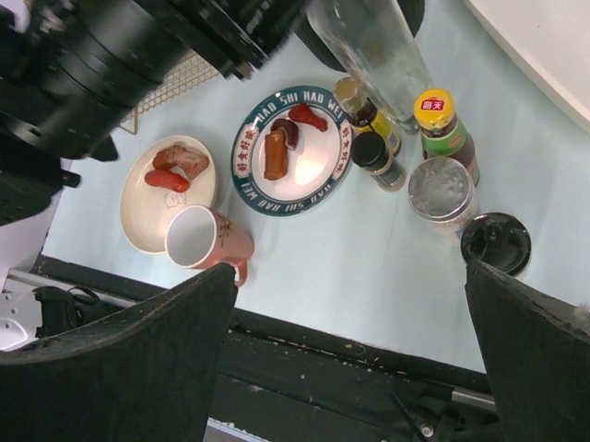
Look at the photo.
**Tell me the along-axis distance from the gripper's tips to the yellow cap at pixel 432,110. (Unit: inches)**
7.6 in

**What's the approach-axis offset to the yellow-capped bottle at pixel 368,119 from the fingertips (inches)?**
11.2 in

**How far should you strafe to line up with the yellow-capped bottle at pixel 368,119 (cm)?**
1.9 cm to the right

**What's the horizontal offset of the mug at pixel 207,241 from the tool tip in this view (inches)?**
7.6 in to the left

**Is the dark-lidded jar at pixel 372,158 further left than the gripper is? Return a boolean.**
false

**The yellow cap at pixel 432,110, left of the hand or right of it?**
right

